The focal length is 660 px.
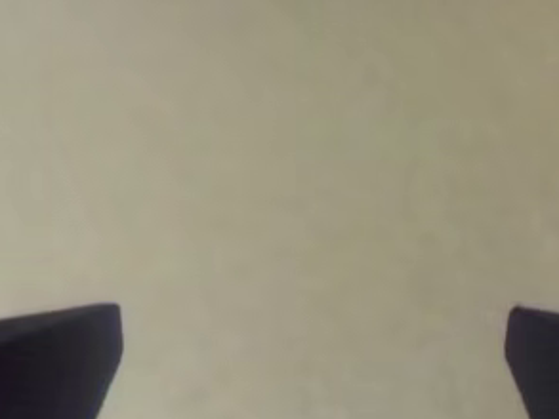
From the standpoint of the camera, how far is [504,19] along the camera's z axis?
415 mm

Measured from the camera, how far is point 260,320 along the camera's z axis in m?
0.283

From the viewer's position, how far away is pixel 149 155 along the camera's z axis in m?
0.302

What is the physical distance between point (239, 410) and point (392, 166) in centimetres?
14.8

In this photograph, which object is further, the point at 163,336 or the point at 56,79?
the point at 56,79

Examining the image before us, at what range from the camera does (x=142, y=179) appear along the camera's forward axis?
29.6 cm

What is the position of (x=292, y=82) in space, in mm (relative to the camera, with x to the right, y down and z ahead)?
(7, -67, 342)

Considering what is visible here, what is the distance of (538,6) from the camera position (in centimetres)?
43.4

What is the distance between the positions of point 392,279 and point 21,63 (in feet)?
0.687

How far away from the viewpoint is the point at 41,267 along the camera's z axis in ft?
0.874

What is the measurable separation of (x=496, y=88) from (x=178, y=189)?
0.684 ft

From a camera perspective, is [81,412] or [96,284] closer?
[81,412]

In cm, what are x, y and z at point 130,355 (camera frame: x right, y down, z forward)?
(-6.1, 6.0, 26.2)

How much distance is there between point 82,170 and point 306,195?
10.6cm

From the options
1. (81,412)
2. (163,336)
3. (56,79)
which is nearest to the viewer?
(81,412)

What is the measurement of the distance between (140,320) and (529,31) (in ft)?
1.055

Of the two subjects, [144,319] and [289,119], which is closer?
[144,319]

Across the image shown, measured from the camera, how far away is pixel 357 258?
1.013 feet

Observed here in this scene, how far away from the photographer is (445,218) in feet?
1.089

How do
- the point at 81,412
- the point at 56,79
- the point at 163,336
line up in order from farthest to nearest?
the point at 56,79 → the point at 163,336 → the point at 81,412

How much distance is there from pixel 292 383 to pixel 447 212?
124 mm

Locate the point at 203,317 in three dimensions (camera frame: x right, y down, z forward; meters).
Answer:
(-0.033, 0.046, 0.277)

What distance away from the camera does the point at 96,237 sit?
27.9 cm
